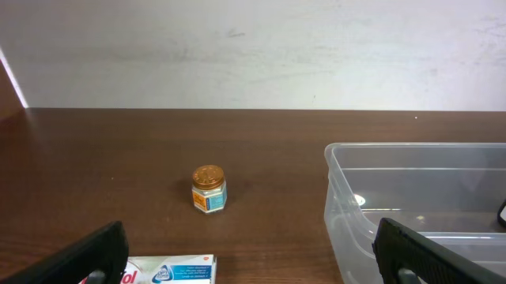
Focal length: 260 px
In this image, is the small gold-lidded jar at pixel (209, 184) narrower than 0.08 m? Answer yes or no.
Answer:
yes
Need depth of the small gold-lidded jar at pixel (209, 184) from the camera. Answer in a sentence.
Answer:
The estimated depth of the small gold-lidded jar at pixel (209, 184) from the camera is 317 mm.
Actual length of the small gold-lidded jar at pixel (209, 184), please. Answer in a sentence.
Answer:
Based on the photo, the length of the small gold-lidded jar at pixel (209, 184) is estimated at 61 mm.
